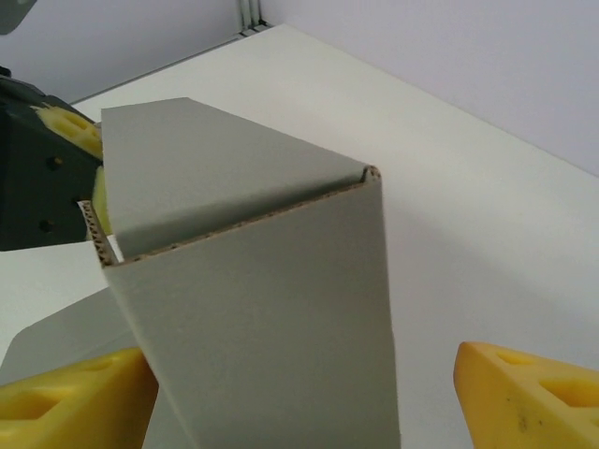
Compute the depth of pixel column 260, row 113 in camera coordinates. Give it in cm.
51.1 centimetres
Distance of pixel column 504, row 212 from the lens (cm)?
39.5 centimetres
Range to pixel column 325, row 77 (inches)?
22.6 inches
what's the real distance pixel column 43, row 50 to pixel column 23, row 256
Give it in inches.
12.9 inches
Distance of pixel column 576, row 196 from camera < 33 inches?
yep
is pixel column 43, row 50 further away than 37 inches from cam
nope
